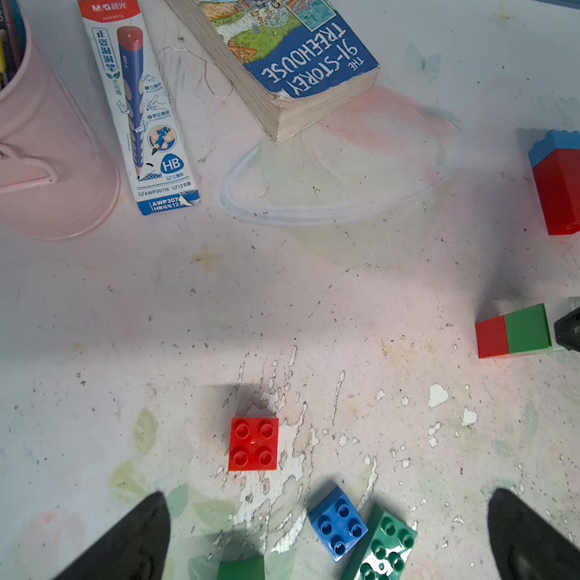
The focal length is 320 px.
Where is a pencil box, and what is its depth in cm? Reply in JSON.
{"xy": [142, 110], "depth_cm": 27.2}
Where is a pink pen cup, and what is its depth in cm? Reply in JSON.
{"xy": [0, 151], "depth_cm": 16.6}
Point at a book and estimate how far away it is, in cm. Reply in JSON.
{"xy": [292, 59], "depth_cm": 29.3}
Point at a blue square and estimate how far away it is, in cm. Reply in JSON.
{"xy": [339, 524], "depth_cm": 24.0}
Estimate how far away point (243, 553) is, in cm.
23.9
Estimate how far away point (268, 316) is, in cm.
27.5
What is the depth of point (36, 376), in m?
0.233
